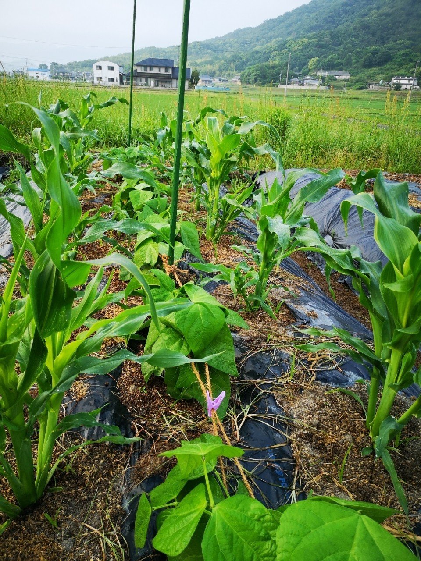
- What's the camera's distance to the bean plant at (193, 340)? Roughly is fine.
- The estimated depth of the bean plant at (193, 340) from the camera is 33 in.
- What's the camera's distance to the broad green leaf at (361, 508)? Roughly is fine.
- The estimated depth of the broad green leaf at (361, 508) from the camera is 21 in.
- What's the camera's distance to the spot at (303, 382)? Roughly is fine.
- The estimated depth of the spot at (303, 382) from the camera is 40 in.
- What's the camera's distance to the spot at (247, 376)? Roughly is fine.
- The estimated depth of the spot at (247, 376) from the camera is 40 in.
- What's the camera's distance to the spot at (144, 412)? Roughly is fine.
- The estimated depth of the spot at (144, 412) from the camera is 36 in.
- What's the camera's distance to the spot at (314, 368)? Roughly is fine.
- The estimated depth of the spot at (314, 368) from the camera is 42 in.
